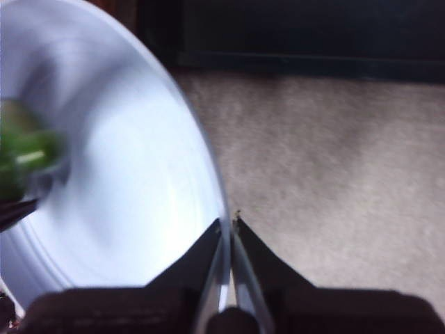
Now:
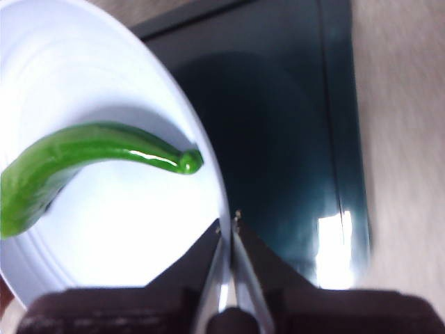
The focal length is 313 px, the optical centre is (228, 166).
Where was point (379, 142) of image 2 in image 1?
out of view
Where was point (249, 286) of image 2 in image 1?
on the gripper
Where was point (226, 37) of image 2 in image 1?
out of view
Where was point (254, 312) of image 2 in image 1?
on the gripper
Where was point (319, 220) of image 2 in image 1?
out of view
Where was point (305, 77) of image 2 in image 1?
out of view
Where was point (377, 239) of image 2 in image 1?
out of view
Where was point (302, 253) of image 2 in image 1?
out of view
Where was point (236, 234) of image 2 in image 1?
on the gripper
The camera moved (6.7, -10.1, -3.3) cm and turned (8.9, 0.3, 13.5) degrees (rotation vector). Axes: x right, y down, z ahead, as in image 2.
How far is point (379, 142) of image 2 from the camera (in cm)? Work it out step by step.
In image 1: out of view, so can't triangulate
Estimated depth ≈ 15.4 cm
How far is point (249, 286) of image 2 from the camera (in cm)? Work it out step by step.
In image 1: it moves with the camera, so can't triangulate
Estimated depth ≈ 8.9 cm
